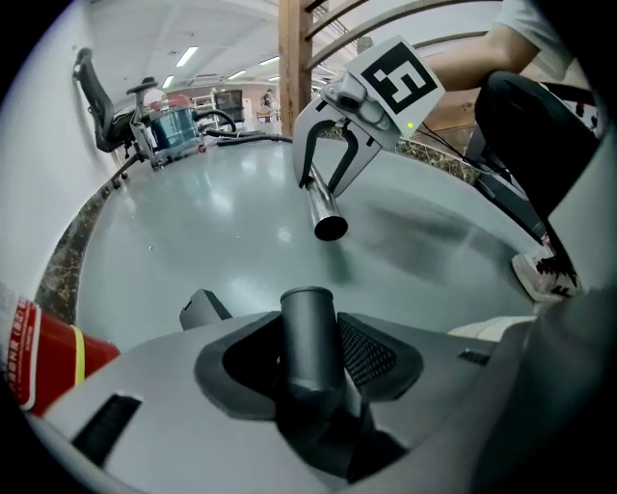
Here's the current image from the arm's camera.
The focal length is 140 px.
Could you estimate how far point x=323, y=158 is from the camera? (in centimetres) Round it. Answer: 53 centimetres
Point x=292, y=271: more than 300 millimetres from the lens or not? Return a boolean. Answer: false
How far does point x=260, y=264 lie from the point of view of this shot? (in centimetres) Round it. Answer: 18 centimetres
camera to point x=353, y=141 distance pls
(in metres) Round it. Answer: 0.16 metres
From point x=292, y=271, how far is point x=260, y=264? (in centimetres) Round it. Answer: 4 centimetres
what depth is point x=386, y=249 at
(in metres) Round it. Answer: 0.21 metres
